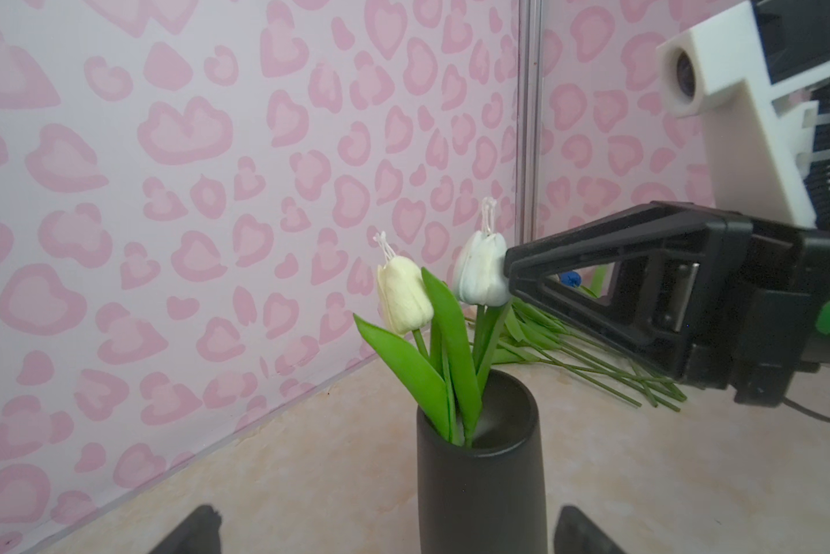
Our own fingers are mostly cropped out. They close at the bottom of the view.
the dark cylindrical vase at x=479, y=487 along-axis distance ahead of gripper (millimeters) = 84
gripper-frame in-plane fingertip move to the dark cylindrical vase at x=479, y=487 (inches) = right 2.1; down 3.5
